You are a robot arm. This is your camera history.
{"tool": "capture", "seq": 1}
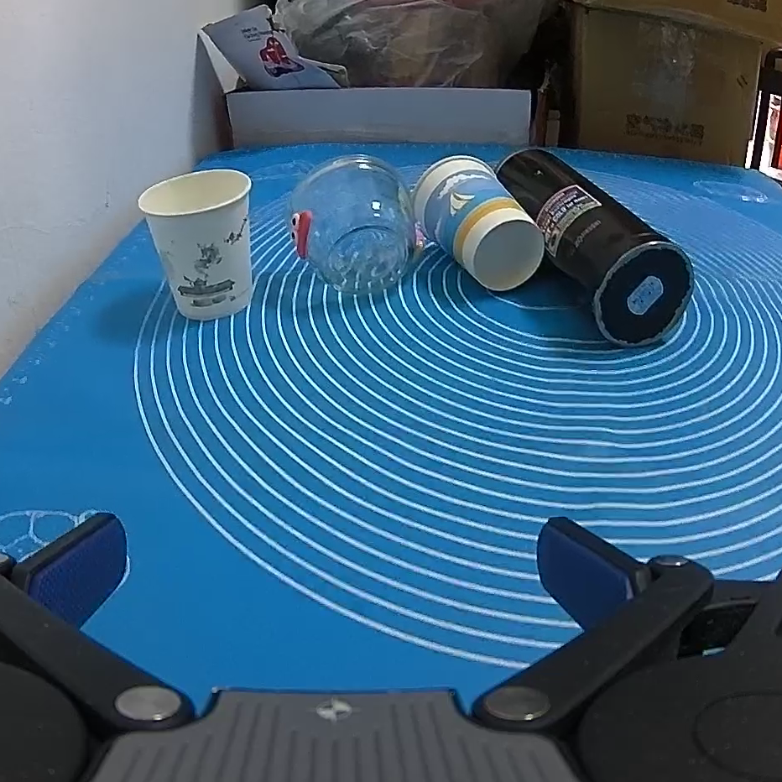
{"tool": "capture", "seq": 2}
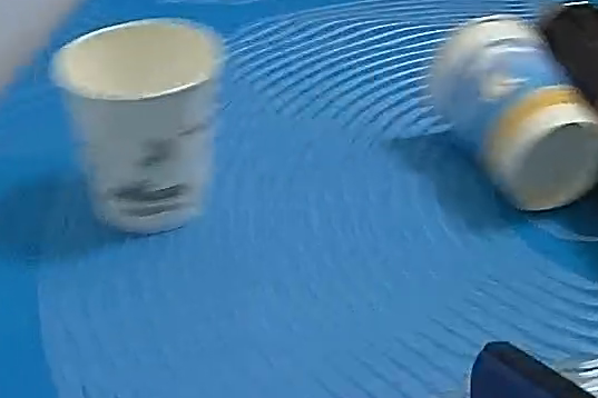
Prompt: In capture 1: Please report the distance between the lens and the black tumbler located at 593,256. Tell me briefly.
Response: The camera is 32.9 centimetres from the black tumbler located at 593,256.

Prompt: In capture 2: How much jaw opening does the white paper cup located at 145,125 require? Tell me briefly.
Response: Somewhere near 6.4 centimetres.

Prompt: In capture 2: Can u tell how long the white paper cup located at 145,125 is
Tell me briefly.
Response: It comes to about 9.6 centimetres.

